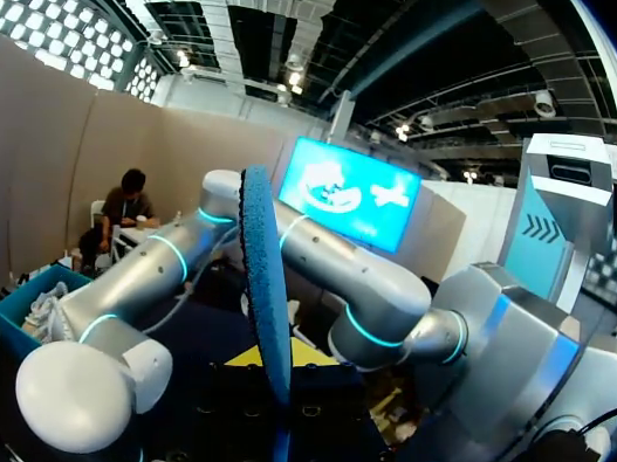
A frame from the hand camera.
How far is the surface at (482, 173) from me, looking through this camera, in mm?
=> 5864
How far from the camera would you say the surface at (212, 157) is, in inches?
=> 85.6
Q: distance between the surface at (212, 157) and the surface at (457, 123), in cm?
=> 547.9
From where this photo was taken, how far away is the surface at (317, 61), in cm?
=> 481.6
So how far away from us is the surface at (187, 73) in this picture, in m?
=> 5.320
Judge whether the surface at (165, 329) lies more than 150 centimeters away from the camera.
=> Nope
